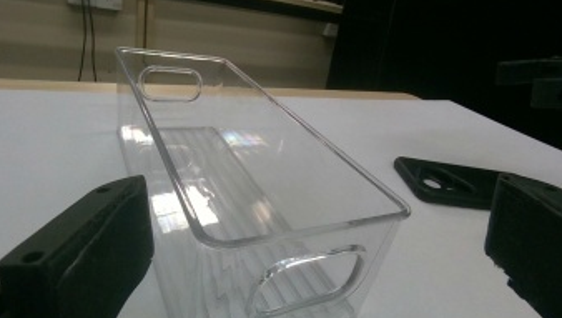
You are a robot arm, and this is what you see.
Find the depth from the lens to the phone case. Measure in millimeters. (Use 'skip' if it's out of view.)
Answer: 362 mm
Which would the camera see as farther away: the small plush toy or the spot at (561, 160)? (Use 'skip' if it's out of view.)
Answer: skip
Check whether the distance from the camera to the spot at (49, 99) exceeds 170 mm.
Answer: yes
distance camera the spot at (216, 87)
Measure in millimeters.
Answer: 356 mm
